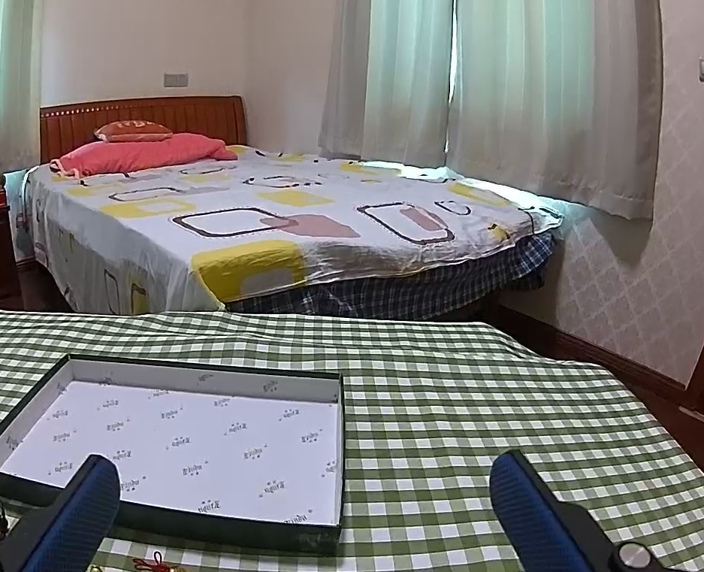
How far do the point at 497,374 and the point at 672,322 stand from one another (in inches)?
51.99

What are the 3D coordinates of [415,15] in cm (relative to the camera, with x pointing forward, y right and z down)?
(184.0, 32.1, -124.3)

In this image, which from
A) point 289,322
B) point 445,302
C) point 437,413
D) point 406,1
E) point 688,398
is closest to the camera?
point 437,413

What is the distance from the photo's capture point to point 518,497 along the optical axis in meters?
0.10

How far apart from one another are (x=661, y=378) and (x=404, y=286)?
3.913ft

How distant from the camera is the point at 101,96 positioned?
7.539ft

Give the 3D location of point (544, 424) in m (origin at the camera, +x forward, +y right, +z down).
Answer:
(0.482, 0.226, 0.153)

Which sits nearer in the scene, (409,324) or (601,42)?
(409,324)

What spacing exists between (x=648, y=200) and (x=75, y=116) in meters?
2.80

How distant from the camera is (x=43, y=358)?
1.690 feet

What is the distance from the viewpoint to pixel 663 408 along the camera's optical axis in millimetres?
1422

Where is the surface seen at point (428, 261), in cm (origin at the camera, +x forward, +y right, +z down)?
(113.7, 19.1, -6.1)

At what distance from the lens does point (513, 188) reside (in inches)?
67.53

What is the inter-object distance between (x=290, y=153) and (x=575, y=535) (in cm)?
283.6

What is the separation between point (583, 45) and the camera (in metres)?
1.39

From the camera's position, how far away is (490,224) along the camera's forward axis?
1.43m

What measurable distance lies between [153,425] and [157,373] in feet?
0.24

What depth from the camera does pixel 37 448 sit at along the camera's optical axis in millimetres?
356

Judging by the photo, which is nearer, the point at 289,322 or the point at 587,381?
the point at 587,381

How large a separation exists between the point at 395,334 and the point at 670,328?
134.6cm

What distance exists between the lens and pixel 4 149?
186.8 centimetres

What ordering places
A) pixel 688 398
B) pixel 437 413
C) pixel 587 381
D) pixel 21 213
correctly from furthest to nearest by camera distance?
pixel 21 213, pixel 688 398, pixel 587 381, pixel 437 413
